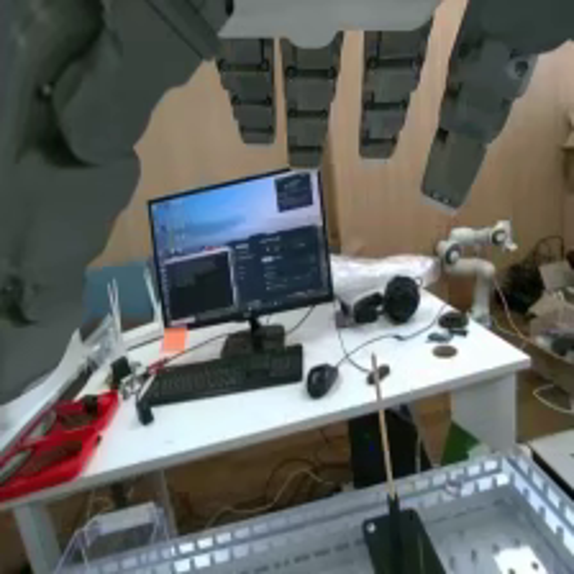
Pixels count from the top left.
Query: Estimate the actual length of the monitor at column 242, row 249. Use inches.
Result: ~21.3 in
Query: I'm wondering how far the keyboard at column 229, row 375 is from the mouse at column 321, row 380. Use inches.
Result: ~10.8 in
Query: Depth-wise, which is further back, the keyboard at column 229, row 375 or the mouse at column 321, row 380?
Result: the keyboard
